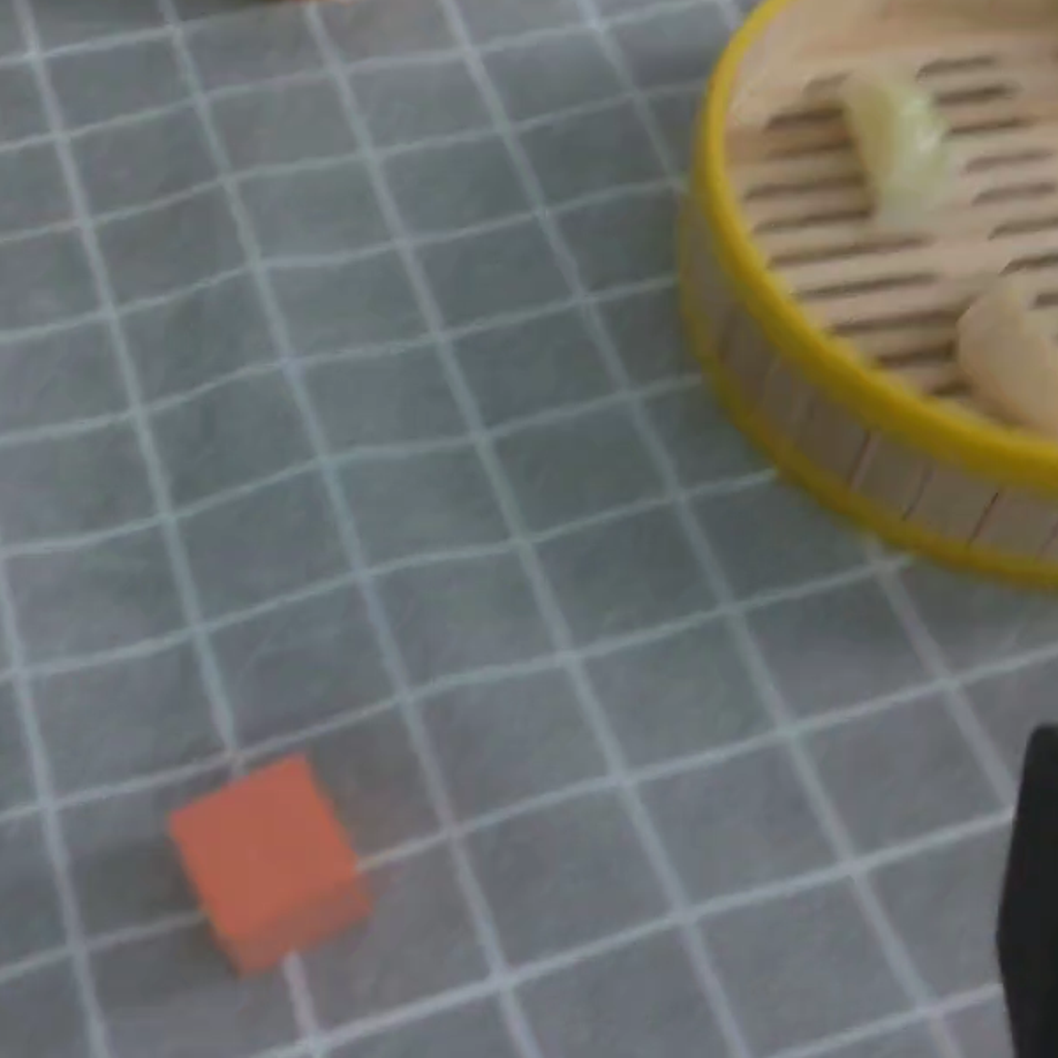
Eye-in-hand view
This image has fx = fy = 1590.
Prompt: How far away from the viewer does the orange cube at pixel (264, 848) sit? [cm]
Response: about 38.0 centimeters

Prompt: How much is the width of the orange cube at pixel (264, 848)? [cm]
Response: about 3.6 centimeters

